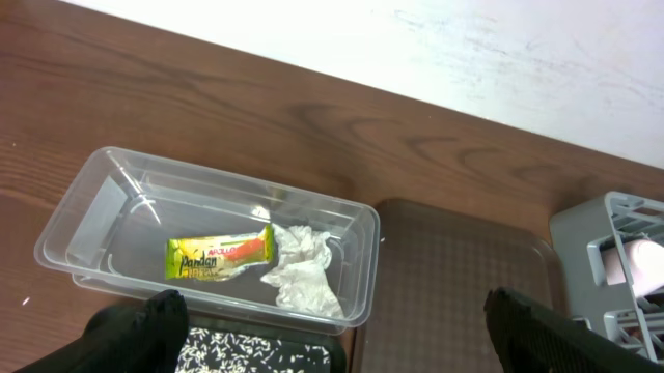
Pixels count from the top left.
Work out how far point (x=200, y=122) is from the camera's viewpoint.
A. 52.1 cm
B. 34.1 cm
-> A
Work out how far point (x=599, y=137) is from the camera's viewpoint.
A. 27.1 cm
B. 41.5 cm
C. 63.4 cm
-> C
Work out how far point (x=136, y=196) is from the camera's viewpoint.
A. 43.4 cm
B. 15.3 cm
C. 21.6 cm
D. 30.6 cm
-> A
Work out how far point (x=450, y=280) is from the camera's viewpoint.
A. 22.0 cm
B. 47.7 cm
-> B
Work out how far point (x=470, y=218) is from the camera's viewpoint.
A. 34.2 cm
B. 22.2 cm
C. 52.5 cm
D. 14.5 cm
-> C
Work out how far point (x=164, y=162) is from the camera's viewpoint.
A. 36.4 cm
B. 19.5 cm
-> A
